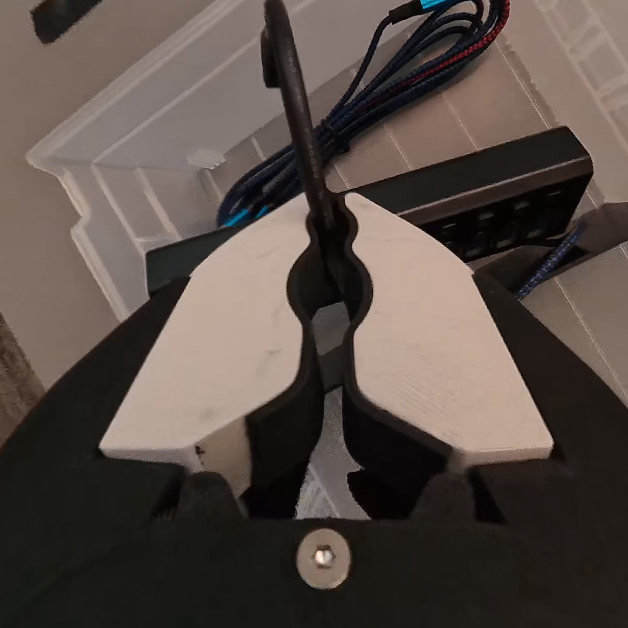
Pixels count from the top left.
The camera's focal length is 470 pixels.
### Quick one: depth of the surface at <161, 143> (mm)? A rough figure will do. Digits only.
216

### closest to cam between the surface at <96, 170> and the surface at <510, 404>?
surface at <510, 404>

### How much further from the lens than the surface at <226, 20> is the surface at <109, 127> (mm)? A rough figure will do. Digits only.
31

